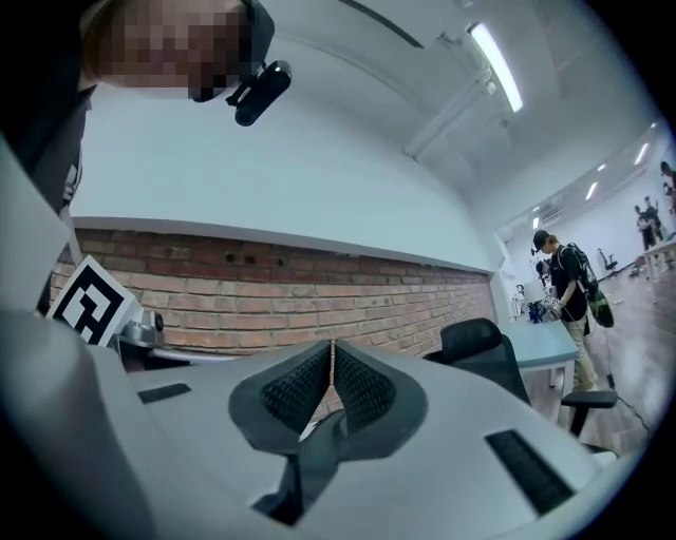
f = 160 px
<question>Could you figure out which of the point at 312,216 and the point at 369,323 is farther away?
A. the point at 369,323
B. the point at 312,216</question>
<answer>A.</answer>
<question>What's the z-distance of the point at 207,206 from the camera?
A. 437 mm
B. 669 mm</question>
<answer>A.</answer>
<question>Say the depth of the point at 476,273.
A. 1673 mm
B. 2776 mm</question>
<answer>A.</answer>
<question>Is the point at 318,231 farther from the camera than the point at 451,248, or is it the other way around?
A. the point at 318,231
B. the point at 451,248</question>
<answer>B.</answer>
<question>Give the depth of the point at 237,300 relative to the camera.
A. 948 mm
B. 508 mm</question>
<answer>B.</answer>
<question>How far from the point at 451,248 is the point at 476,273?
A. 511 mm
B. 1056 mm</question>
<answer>B.</answer>
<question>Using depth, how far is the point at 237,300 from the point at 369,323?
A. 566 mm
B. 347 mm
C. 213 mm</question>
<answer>A.</answer>
